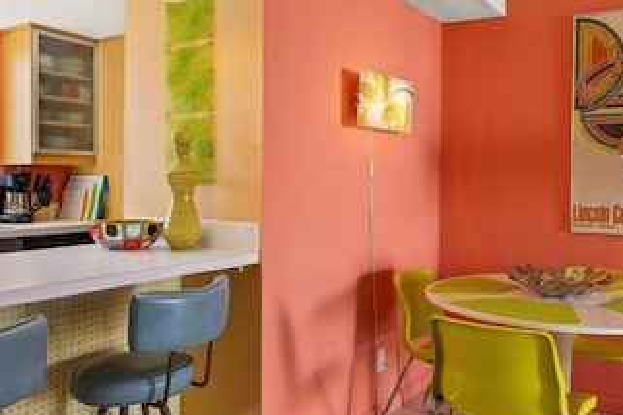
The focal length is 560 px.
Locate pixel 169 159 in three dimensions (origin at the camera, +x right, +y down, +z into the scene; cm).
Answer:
(-66, -23, 262)

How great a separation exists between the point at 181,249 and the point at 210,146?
0.46 m

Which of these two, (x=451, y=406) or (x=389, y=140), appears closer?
(x=451, y=406)

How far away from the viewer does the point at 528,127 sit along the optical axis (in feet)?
11.0

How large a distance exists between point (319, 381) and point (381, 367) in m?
0.58

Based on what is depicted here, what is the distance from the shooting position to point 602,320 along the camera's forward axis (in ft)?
6.73

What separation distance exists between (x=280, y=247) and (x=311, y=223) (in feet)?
0.79

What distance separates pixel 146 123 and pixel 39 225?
1883mm

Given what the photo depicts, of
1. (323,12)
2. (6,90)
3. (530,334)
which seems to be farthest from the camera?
(6,90)

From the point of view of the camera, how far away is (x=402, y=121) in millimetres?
3038

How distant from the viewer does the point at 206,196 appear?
8.14 feet

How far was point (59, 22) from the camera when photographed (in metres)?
4.21

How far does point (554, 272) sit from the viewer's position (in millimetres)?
2686

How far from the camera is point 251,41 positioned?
2277 millimetres

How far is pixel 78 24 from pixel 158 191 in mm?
2321

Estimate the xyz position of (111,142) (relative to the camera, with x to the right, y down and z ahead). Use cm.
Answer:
(-168, -56, 473)

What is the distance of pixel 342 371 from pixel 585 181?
172cm

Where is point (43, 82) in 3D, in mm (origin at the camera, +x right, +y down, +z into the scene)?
(-2091, -991, 4378)

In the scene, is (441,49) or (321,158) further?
(441,49)

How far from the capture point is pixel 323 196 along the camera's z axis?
266cm

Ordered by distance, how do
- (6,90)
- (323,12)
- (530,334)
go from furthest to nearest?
(6,90)
(323,12)
(530,334)

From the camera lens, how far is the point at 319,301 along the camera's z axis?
2.66m

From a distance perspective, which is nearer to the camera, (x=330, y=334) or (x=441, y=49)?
(x=330, y=334)
